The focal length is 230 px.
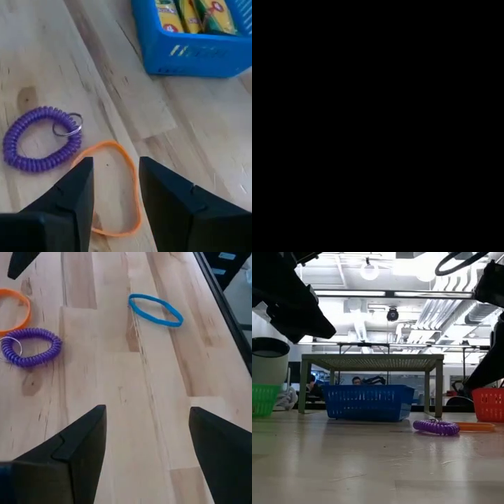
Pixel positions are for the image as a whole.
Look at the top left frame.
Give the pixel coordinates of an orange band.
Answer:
(114, 183)

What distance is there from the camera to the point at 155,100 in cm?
20.2

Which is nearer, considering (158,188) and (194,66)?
(158,188)

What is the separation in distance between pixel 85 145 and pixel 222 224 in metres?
0.13

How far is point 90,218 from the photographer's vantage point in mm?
87

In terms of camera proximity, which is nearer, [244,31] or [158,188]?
[158,188]

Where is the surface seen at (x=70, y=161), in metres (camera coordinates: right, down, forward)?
(-0.040, 0.025, 0.159)

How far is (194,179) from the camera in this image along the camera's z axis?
176 mm

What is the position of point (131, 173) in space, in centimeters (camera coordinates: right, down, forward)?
(0.3, 3.4, 16.6)

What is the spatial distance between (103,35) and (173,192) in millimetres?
194

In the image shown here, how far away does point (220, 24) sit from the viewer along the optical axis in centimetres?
21.8

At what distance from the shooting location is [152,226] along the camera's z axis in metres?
0.09

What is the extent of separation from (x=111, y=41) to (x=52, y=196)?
0.19 metres

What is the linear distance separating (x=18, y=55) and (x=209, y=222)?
19.8cm

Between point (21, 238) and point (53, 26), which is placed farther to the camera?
point (53, 26)

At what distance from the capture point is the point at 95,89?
0.634 feet

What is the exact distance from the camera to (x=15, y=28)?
0.676ft

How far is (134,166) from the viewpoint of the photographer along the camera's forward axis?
168mm

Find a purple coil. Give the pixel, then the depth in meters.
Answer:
(41,140), 0.161 meters
